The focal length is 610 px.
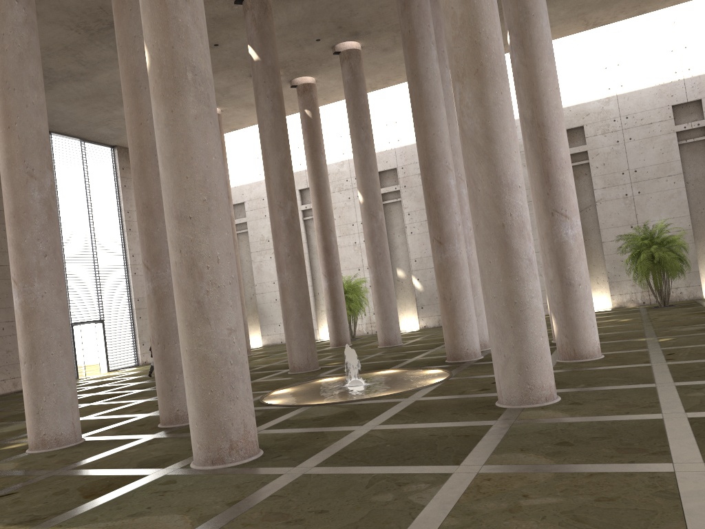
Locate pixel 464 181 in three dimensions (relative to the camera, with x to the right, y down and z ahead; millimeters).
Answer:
(2925, -2169, 15965)

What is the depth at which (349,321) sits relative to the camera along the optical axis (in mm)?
26447

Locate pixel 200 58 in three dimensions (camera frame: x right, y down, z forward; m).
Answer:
(-1.90, -2.57, 7.60)

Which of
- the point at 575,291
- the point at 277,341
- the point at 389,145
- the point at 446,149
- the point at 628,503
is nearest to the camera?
the point at 628,503

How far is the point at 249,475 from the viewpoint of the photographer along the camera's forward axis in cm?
663

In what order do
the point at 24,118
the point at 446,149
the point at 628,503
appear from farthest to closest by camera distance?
1. the point at 446,149
2. the point at 24,118
3. the point at 628,503

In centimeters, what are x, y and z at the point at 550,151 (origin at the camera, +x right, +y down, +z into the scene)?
(382, -217, 1178)

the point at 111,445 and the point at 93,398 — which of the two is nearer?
the point at 111,445

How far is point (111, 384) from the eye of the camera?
67.7 ft

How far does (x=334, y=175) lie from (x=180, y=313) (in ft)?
72.5

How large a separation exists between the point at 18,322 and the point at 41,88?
3.98 m

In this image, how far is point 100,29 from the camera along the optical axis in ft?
58.3

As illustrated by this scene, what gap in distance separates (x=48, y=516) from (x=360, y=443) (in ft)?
11.2

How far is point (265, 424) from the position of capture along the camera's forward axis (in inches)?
373

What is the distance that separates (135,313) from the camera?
2864 centimetres

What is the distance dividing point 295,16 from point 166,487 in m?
15.6

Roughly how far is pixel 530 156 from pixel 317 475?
8.21m

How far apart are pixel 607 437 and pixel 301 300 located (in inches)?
425

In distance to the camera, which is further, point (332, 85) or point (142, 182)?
point (332, 85)

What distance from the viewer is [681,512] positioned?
4.18 metres

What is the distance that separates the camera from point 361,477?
5.99 m

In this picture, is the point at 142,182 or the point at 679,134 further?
the point at 679,134

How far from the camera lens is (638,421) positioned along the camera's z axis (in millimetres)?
6669
